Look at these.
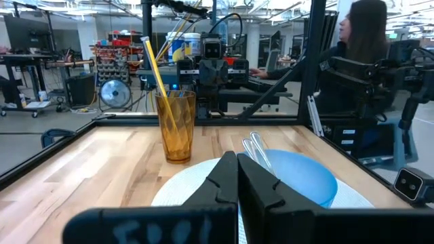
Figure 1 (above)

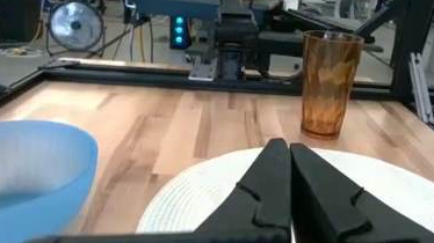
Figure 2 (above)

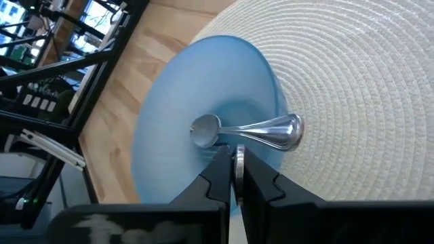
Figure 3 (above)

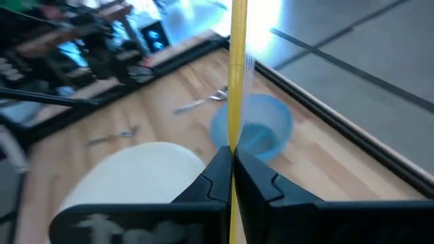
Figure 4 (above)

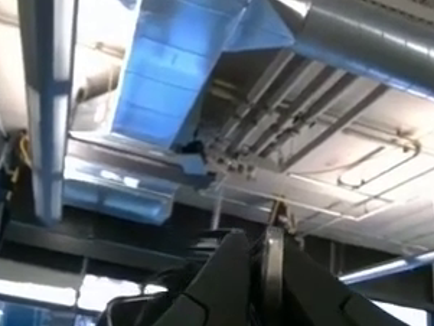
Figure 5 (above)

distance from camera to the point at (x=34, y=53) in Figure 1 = 3.30 m.
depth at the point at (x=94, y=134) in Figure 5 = 3.17 m.
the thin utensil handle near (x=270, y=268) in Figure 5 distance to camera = 0.09 m.
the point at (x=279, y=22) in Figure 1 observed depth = 3.57 m.
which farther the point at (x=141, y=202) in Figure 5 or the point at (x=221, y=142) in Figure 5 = The point at (x=141, y=202) in Figure 5.
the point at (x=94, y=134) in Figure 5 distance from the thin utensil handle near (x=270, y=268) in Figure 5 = 3.20 m.
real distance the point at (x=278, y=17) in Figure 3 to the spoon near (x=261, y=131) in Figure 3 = 0.18 m.
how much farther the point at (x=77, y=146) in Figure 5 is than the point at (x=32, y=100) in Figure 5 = 1.17 m.
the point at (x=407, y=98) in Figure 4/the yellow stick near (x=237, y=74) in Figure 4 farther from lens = The point at (x=407, y=98) in Figure 4.
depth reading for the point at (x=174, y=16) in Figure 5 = 1.92 m.
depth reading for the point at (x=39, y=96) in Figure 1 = 3.42 m.
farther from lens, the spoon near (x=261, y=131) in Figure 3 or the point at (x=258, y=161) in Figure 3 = The spoon near (x=261, y=131) in Figure 3.
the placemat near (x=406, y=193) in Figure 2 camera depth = 0.37 m.
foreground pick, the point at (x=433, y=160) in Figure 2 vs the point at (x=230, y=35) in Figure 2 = The point at (x=433, y=160) in Figure 2.
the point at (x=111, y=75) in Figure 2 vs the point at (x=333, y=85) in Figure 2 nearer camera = The point at (x=333, y=85) in Figure 2.
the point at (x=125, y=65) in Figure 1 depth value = 3.33 m.
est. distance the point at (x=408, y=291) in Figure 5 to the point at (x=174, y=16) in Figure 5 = 3.79 m.
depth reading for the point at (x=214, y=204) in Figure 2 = 0.35 m.
